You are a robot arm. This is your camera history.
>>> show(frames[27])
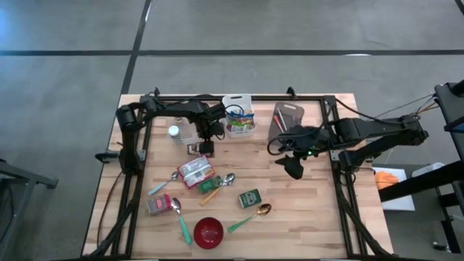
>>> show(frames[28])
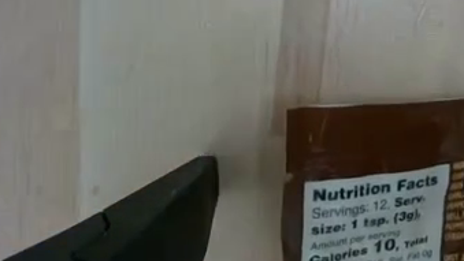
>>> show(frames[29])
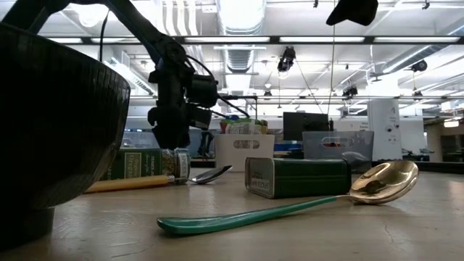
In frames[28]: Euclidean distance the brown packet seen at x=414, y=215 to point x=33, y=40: 9 cm
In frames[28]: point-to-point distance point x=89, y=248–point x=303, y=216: 5 cm
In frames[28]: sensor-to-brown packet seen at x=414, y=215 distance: 10 cm
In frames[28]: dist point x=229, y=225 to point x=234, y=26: 5 cm
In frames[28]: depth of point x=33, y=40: 9 cm
